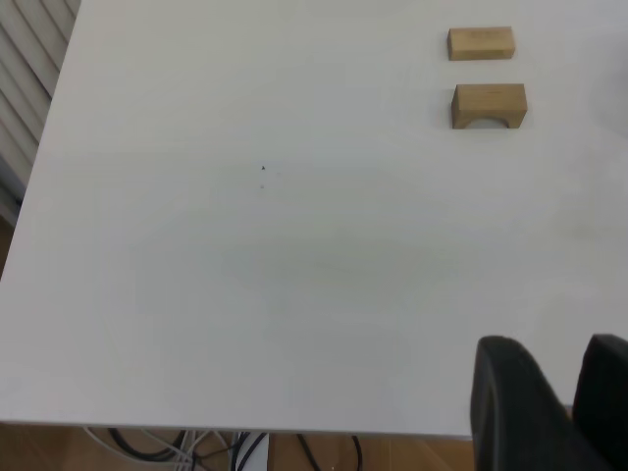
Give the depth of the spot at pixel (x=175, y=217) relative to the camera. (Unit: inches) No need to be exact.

21 in

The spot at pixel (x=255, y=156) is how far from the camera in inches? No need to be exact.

22 in

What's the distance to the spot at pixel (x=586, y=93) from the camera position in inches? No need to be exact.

23 in

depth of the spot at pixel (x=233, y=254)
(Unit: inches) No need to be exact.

21 in

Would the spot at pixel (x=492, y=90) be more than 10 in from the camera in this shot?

yes

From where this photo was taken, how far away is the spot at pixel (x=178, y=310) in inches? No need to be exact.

20 in

